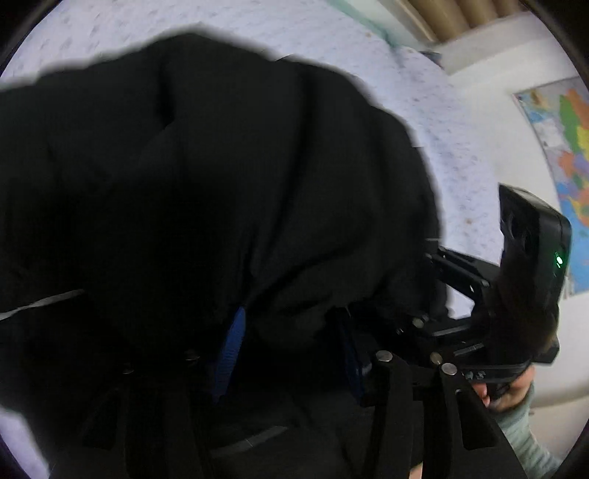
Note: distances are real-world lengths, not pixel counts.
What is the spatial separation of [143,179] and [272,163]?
3.08 inches

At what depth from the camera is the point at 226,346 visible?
0.09 m

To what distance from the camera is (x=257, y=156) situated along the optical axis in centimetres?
12.6

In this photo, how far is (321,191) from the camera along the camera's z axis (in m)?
0.14

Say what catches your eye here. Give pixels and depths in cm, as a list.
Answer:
- black garment (221, 166): 11.9 cm

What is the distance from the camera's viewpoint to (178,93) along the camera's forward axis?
4.35 inches

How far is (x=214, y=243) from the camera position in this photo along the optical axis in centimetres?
11.7

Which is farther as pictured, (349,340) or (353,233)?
(353,233)

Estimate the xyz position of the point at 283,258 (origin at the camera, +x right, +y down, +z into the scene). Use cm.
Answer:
(-0.4, 0.9, 13.1)

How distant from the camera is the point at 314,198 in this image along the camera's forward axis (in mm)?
137

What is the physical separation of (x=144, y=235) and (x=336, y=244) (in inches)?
4.49

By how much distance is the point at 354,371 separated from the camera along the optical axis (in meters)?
0.07

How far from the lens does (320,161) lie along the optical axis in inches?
5.47

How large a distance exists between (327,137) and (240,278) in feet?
0.35

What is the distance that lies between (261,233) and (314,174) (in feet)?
0.17

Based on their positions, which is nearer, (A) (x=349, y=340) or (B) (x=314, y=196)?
(A) (x=349, y=340)

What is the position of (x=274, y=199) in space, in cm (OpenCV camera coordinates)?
(-0.9, -2.6, 13.0)
